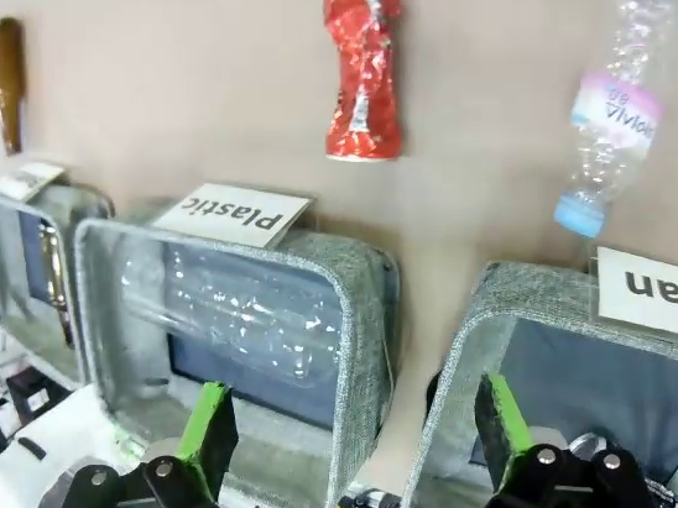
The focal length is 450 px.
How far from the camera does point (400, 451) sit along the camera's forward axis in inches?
16.27

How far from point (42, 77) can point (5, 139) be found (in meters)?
0.10

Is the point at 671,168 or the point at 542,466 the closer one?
the point at 542,466

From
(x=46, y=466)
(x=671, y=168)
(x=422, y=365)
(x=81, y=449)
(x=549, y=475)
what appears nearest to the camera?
(x=549, y=475)

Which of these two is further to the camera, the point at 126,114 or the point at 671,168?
the point at 126,114

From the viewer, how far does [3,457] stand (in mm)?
548

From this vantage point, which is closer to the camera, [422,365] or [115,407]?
[422,365]

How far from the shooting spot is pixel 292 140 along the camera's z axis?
1.163ft

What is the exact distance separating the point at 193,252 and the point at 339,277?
20.7 cm

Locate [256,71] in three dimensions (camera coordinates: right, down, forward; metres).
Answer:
(-0.068, -0.151, 0.347)

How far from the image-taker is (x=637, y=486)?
76 mm

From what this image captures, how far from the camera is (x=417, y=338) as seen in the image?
1.196ft

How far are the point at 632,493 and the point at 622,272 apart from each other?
0.730ft

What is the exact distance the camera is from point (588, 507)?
3.30 inches

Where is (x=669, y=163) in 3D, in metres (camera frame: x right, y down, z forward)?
(0.226, -0.064, 0.245)

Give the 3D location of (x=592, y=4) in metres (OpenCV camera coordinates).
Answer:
(0.168, -0.169, 0.235)

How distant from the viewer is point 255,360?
0.42 metres

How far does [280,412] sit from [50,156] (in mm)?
432

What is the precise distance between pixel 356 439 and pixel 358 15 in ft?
0.96

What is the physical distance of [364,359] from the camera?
0.972 feet

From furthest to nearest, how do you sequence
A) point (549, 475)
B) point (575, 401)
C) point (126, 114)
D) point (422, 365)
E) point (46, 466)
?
point (46, 466), point (126, 114), point (422, 365), point (575, 401), point (549, 475)

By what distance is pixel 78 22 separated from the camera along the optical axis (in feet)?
1.34

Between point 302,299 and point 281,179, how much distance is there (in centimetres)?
10.3
